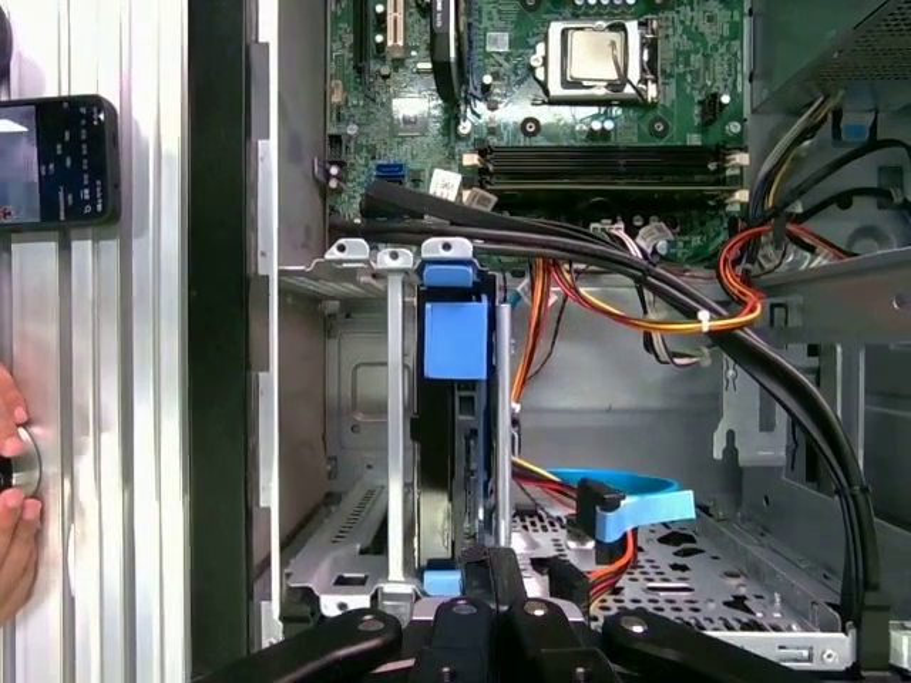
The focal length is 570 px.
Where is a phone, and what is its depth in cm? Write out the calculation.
Position in the image: (59, 141)
Edge pixels: (60, 97), (60, 228)
Apparent size = 228 - 97 = 131 px
Real size ≈ 8.0 cm
Depth = focal length · real size / apparent size = 570 · 8.0 / 131 = 34.8 cm
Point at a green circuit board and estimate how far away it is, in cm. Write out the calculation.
Position in the image: (387, 114)
Edge pixels: (329, 108), (743, 108)
Apparent size = 743 - 329 = 414 px
Real size ≈ 24.2 cm
Depth = focal length · real size / apparent size = 570 · 24.2 / 414 = 33.3 cm
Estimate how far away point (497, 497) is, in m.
0.202
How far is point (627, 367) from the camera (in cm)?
34.5
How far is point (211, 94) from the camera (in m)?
0.176
